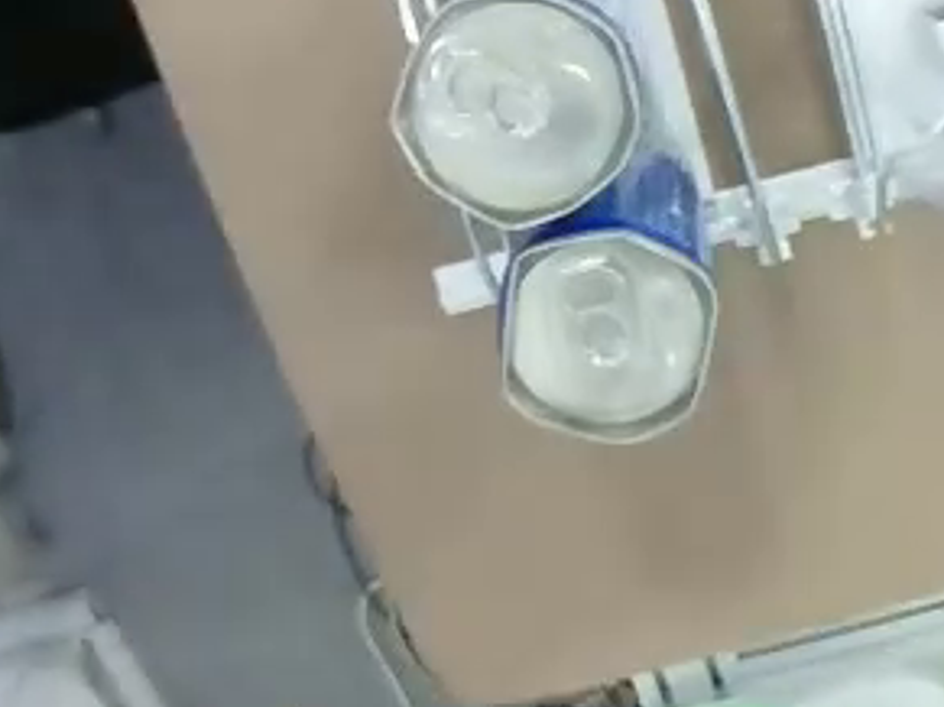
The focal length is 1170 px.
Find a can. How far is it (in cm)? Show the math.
Position in the image: (517, 82)
Opposite edges: (403, 146), (633, 58)
Span in pixels = sqrt((633 - 403)^2 + (146 - 58)^2) = 246 px
Actual span: about 5.2 cm
Distance = focal length * actual span / span in pixels = 1170 * 5.2 / 246 = 24.7 cm
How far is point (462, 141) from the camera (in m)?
0.24
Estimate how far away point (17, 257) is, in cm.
135.3
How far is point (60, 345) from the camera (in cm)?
139.9
